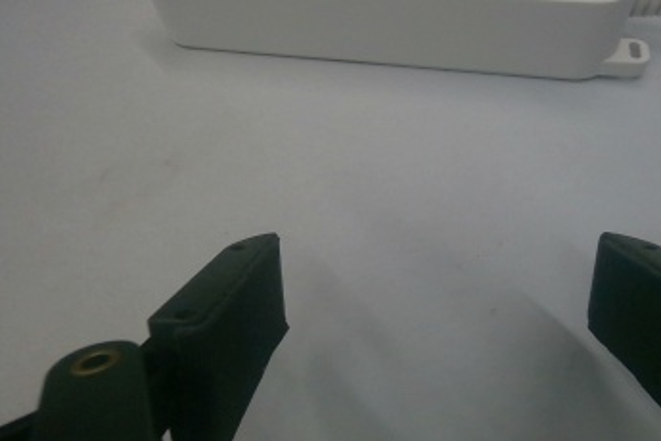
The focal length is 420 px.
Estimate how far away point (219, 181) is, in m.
0.146
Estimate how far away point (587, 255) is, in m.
0.121
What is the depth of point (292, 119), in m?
0.162
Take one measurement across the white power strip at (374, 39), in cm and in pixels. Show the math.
Physical size ≈ 19.9 cm
Edges: (173, 39), (633, 39)
Size in pixels = 633 - 173 = 460 px
